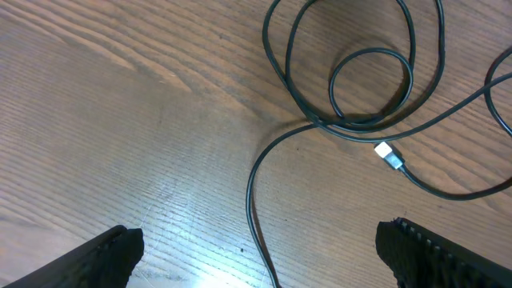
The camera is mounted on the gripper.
* **fingertip approach offset of the plug:** 16.8 cm
* **fingertip-to-plug lateral offset:** right by 13.4 cm
